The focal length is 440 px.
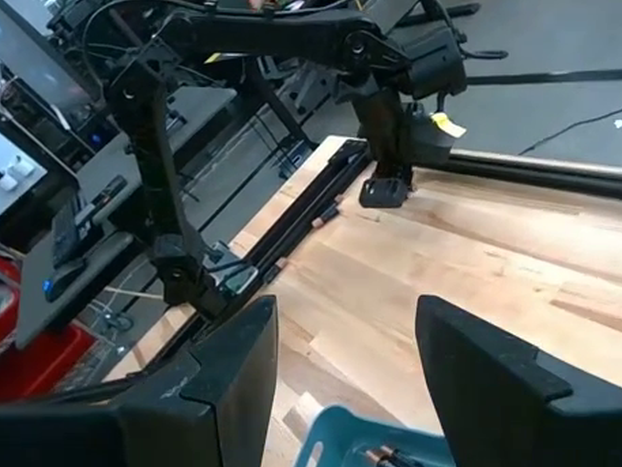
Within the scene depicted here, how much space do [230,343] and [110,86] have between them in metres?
0.477

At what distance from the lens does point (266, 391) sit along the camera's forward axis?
0.087m

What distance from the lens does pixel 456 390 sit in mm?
83

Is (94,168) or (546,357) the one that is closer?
(546,357)

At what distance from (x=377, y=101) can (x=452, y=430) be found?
0.481 metres

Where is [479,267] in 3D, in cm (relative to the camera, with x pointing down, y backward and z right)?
(3.9, -50.3, 19.3)

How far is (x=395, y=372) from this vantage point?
47.6 cm

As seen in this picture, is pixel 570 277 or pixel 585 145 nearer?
pixel 570 277

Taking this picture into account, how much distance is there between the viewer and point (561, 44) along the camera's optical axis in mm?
2186

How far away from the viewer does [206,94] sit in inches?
47.43

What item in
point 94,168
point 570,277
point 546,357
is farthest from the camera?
point 94,168

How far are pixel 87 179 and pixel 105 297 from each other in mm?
1707

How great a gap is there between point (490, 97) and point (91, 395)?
87.79 inches

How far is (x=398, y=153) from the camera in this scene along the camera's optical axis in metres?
0.588

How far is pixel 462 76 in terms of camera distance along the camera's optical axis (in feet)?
1.665

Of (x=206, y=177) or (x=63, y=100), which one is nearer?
(x=63, y=100)

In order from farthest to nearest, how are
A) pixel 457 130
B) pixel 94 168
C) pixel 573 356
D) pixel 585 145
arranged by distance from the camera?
1. pixel 585 145
2. pixel 94 168
3. pixel 457 130
4. pixel 573 356

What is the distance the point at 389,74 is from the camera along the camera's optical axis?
50.8cm

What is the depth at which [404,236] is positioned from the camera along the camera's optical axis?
60.9 centimetres

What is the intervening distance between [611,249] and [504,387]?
447 millimetres

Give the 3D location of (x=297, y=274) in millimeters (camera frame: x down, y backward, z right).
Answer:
(64, -693, -21)

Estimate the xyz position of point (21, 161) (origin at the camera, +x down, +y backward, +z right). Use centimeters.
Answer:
(-43.8, -267.2, -176.0)

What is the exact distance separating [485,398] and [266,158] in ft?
10.559
